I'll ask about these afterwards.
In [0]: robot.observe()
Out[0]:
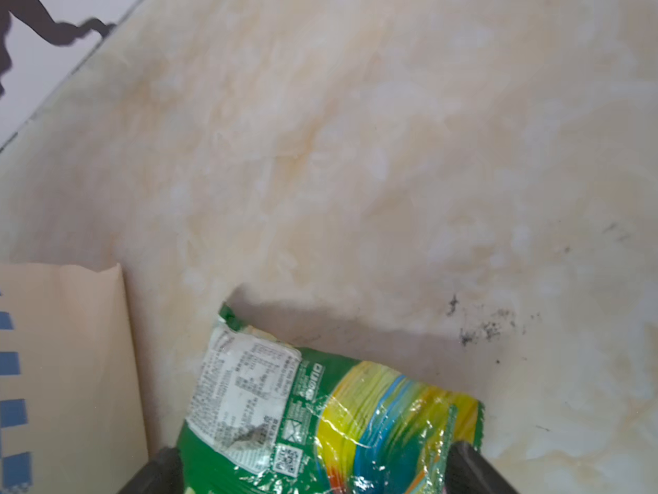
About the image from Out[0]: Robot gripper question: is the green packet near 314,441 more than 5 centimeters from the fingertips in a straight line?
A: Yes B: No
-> A
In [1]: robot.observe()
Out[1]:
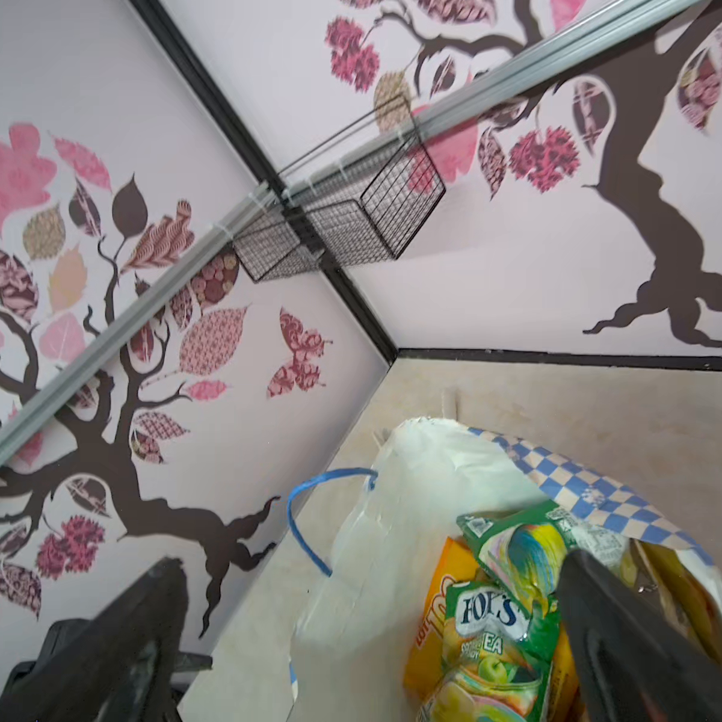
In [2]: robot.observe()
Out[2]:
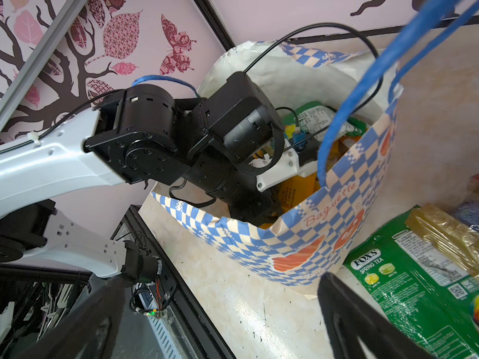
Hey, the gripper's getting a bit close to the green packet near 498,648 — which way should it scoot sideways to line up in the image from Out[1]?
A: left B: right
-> B
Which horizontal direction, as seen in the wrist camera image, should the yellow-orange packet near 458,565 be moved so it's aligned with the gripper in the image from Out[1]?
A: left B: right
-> A
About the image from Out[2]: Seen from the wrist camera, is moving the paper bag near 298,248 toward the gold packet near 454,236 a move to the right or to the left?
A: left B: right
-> B
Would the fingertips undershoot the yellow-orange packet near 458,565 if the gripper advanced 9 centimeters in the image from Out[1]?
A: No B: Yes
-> B
